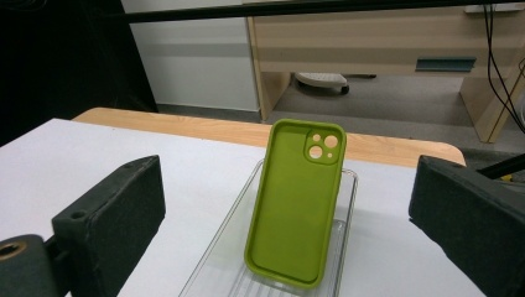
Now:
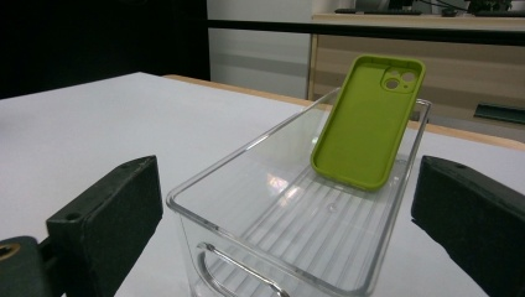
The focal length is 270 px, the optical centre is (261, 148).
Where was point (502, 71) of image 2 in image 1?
[434, 24]
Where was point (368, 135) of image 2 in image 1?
[299, 220]
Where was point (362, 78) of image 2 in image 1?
[284, 147]
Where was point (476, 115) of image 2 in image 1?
[417, 70]
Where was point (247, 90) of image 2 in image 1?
[180, 120]
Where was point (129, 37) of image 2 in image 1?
[39, 52]
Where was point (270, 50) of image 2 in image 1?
[205, 33]
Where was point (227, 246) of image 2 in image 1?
out of view
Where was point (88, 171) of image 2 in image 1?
out of view
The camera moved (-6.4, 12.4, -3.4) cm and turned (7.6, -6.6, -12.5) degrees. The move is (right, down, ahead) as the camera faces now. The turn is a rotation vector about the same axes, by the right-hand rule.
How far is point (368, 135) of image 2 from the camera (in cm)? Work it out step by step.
In image 1: (299, 220)
Lens distortion: small
With the camera's turn undone = (299, 220) rotated by (-7.6, 6.6, 12.5) degrees = (312, 272)
Parallax in y = 272 - 135 = 137 px
Pixels from centre = 272 - 148 = 124 px
Depth = (focal length × move down - pixels from centre × move ahead) / parallax = (270 × 12.4 - 124 × (-3.4)) / 137 = (3348 - (-421.6)) / 137 = 3769.6 / 137 = 27.5 cm
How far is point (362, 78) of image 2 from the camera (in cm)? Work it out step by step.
In image 1: (284, 147)
Lens distortion: small
With the camera's turn undone = (284, 147) rotated by (-7.6, 6.6, 12.5) degrees = (312, 192)
Parallax in y = 192 - 78 = 114 px
Pixels from centre = 192 - 148 = 44 px
Depth = (focal length × move down - pixels from centre × move ahead) / parallax = (270 × 12.4 - 44 × (-3.4)) / 114 = (3348 - (-149.6)) / 114 = 3497.6 / 114 = 30.7 cm
